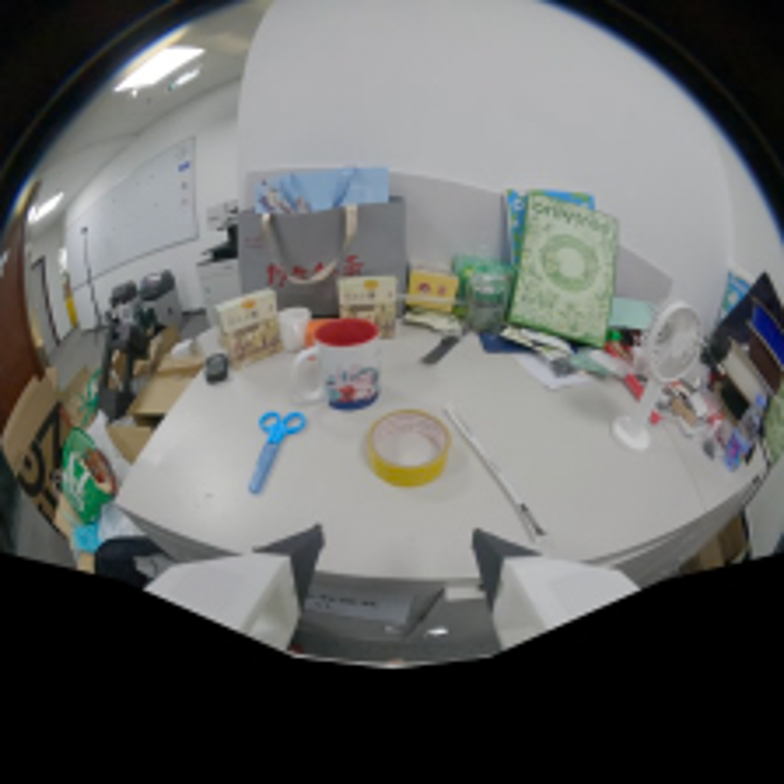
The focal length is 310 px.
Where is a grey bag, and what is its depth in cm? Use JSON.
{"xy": [327, 257], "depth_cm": 49.0}
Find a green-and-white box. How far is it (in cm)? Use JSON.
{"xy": [565, 267], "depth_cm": 48.4}
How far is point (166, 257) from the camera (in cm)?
208.7
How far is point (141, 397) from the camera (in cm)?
123.7
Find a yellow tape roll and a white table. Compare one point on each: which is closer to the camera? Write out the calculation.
Yellow tape roll: at (407, 446), depth ≈ 34.4 cm
White table: at (579, 474), depth ≈ 30.1 cm
Compare the depths: 30.1 < 34.4
Closer: white table
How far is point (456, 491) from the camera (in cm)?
29.4
